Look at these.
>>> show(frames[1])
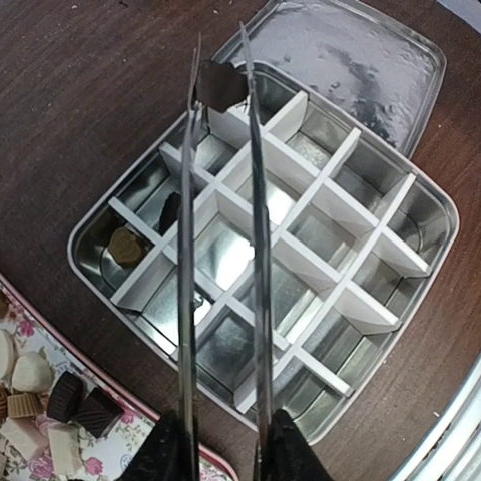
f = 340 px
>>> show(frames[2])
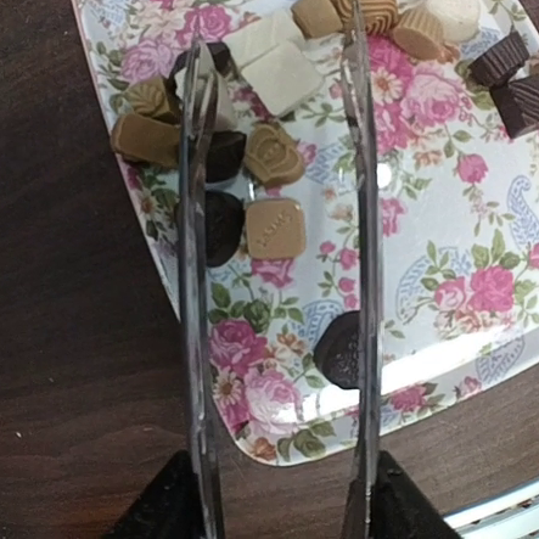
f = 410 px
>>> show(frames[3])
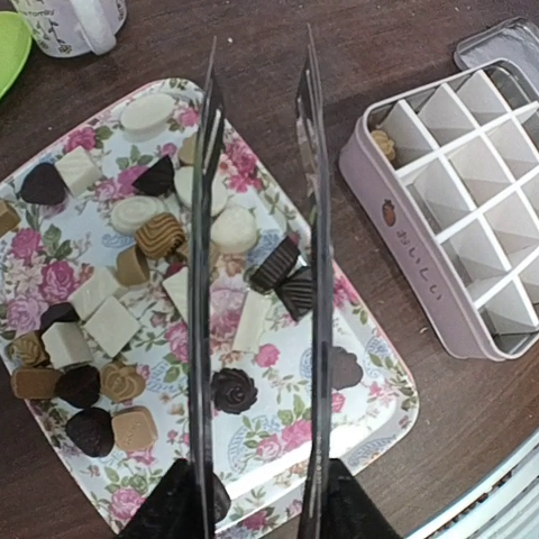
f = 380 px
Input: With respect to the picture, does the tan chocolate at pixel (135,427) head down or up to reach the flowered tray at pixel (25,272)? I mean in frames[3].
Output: Up.
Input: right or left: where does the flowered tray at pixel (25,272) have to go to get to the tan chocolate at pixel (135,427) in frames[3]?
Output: Right.
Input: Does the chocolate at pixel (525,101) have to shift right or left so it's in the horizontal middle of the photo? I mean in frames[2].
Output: Left.
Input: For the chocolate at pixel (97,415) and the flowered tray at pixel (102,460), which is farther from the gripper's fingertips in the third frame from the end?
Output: The flowered tray.
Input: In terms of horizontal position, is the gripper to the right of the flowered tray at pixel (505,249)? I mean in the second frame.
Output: Nope.
